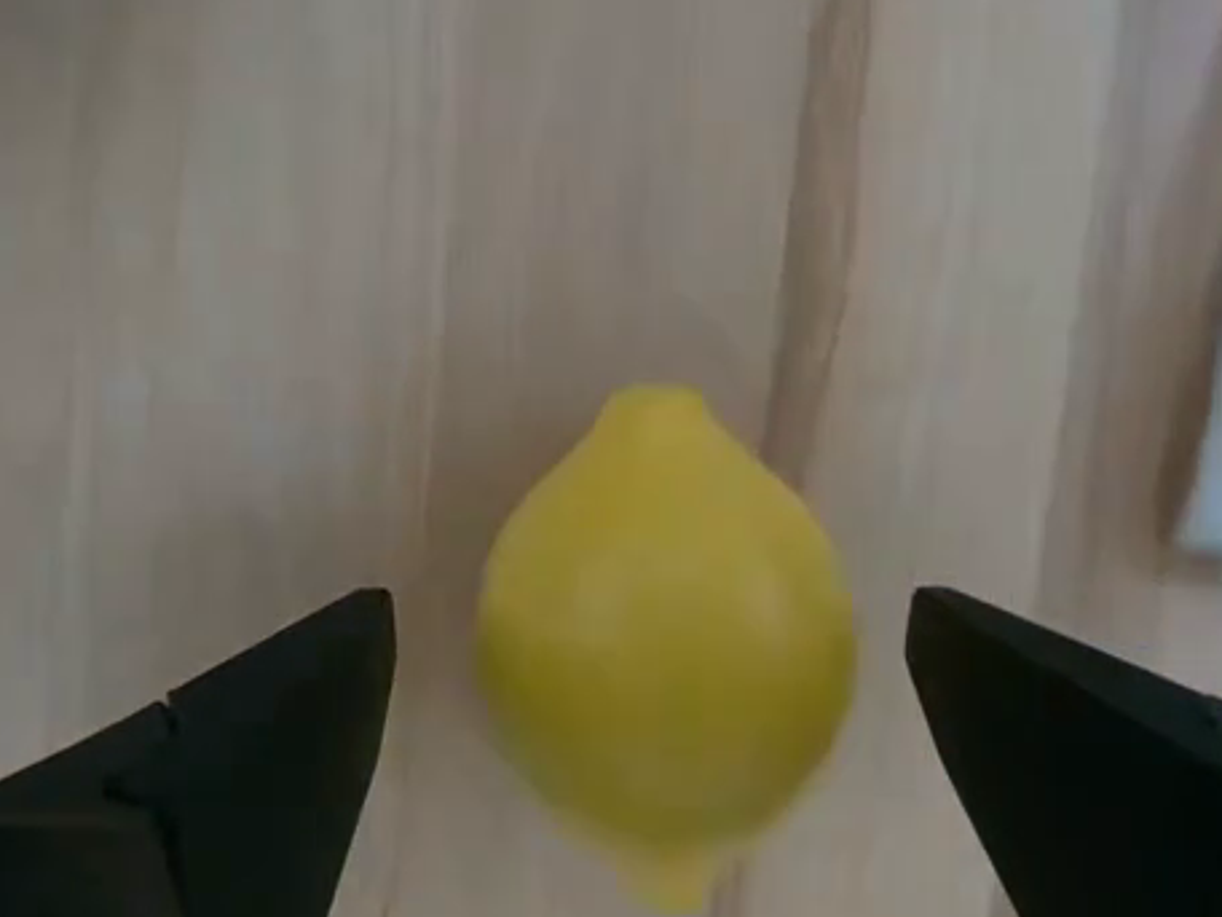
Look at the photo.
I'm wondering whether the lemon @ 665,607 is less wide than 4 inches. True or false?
true
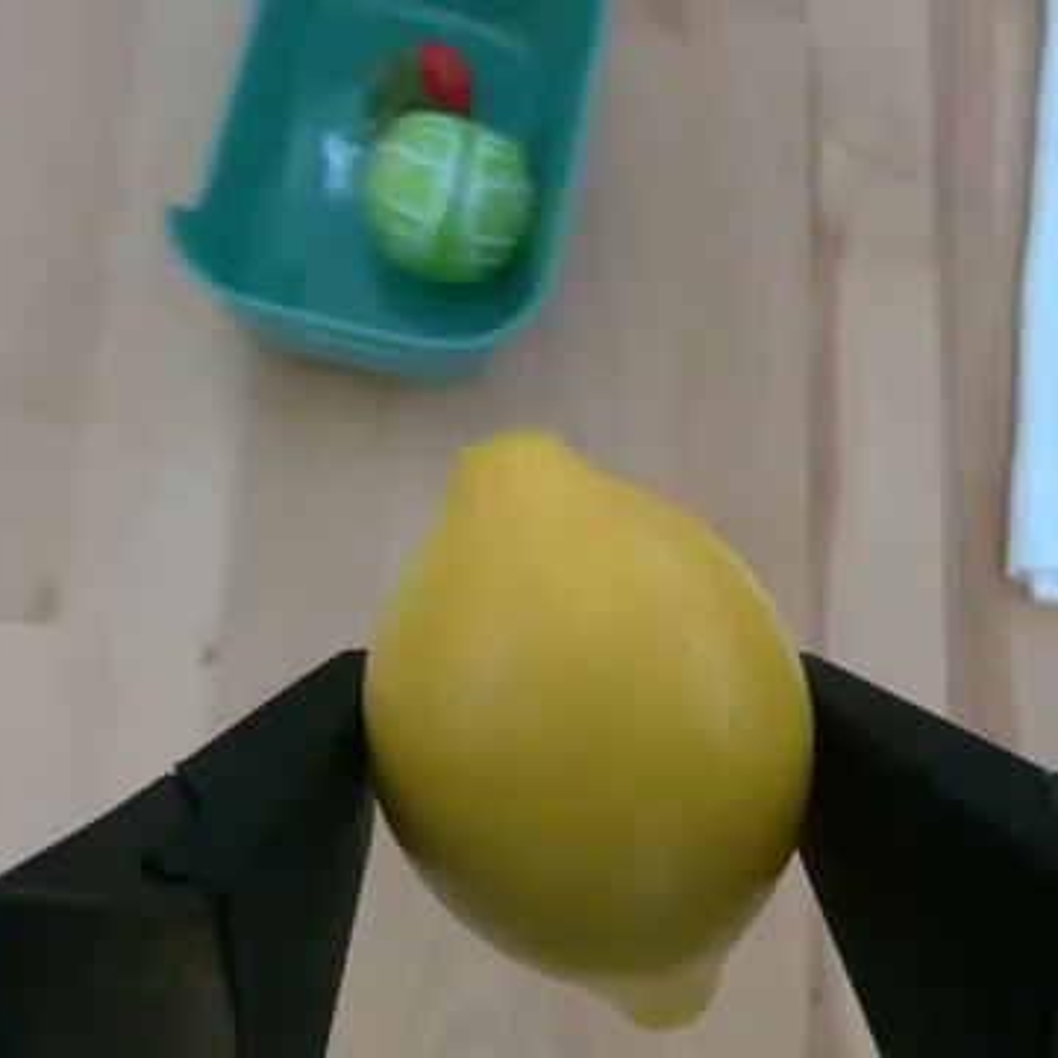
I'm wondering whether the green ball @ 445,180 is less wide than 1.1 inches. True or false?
false
